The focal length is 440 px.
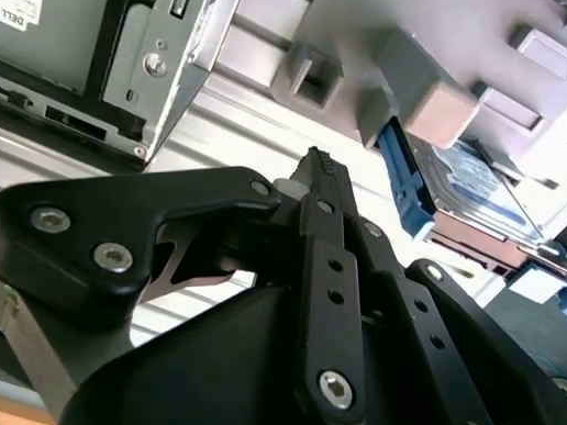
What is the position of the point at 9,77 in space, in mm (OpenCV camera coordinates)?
(-116, -57, 183)

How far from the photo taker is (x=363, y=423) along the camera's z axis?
62 millimetres

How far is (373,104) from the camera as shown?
13.18 inches

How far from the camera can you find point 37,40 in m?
0.181

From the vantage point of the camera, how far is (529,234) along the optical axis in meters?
0.250

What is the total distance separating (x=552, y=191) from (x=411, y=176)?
0.715 ft

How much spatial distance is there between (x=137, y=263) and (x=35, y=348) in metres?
0.021

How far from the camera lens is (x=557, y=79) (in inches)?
12.71

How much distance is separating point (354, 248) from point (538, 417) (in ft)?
0.179

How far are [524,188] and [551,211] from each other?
40 mm

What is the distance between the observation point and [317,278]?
8.7cm

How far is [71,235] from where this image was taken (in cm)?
7.4

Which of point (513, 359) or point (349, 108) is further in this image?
point (349, 108)

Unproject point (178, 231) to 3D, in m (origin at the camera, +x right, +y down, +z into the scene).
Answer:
(-0.023, 0.004, 0.095)

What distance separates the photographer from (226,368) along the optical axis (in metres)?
0.068

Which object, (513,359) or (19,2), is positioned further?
(19,2)

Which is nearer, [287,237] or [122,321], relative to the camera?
[122,321]

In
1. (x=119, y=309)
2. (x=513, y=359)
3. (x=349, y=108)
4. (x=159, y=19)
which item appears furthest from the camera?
(x=349, y=108)

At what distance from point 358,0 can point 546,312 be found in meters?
1.659

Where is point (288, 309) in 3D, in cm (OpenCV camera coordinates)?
(0.1, 1.9, 8.6)

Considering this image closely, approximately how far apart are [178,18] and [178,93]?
0.113m

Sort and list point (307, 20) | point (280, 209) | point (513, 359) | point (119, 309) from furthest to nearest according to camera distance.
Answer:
point (307, 20)
point (280, 209)
point (513, 359)
point (119, 309)

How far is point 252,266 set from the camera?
0.366 feet
